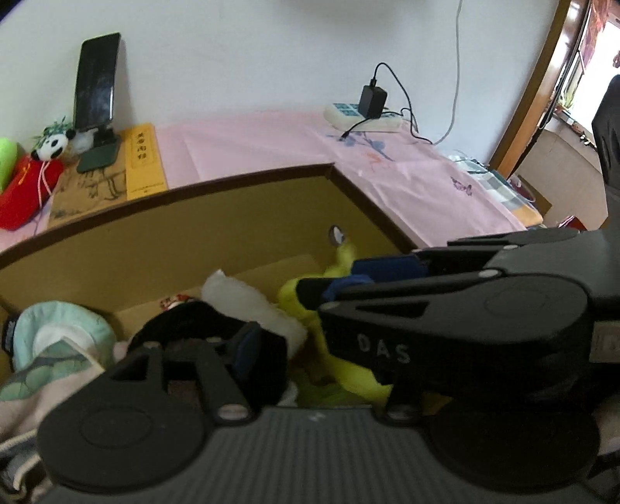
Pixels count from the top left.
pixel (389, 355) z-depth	72 mm
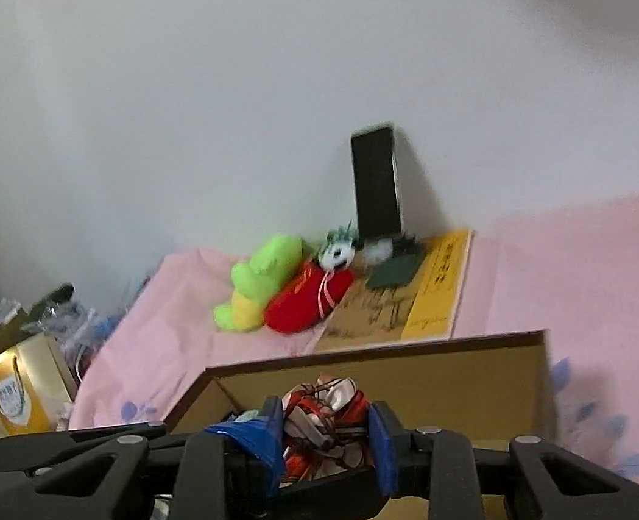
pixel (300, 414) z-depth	141 mm
